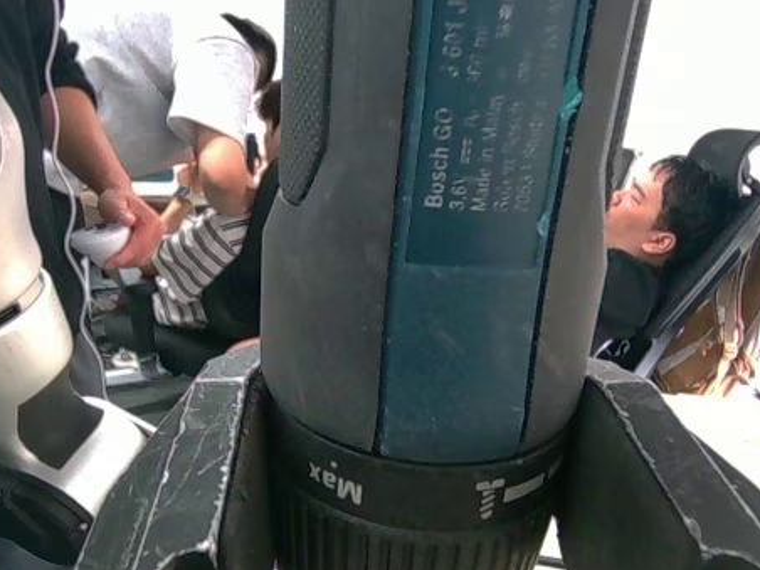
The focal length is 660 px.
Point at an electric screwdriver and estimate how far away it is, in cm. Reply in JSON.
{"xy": [434, 234], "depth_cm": 6.1}
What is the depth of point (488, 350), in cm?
6.6
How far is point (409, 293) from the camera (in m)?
0.063
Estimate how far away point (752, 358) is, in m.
1.298
